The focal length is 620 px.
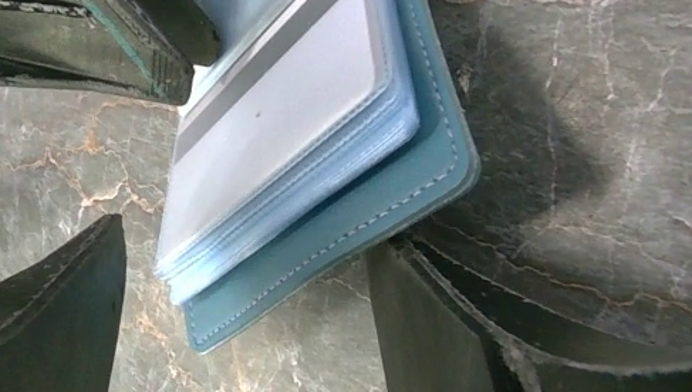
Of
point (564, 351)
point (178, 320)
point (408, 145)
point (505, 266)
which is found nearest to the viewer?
point (564, 351)

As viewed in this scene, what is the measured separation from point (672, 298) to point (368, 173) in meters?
0.059

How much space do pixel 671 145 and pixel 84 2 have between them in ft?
0.457

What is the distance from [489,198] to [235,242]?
59mm

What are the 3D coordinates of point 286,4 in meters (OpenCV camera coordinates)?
(-0.017, -0.053, 0.168)

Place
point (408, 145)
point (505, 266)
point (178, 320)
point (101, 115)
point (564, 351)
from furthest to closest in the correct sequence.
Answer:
point (101, 115)
point (178, 320)
point (505, 266)
point (408, 145)
point (564, 351)

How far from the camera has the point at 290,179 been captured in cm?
13.4

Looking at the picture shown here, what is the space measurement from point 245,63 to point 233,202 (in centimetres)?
4.9

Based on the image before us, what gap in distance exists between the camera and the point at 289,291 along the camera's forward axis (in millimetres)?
137

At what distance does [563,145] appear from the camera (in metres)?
0.133

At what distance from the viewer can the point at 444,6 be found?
0.149 meters

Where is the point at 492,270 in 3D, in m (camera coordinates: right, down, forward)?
(0.032, 0.016, 0.143)

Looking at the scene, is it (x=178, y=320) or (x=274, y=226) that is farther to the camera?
(x=178, y=320)

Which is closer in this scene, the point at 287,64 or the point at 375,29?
the point at 375,29

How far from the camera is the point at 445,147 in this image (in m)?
0.114

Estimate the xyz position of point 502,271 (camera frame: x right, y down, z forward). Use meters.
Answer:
(0.033, 0.016, 0.142)

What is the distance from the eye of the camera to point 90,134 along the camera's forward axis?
0.261 metres

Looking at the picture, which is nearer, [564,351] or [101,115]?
[564,351]

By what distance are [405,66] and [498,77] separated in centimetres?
2.9

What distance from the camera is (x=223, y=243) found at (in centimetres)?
14.8

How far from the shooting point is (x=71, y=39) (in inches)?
6.34

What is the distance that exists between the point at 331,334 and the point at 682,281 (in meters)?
0.086

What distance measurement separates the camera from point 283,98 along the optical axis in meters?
0.147
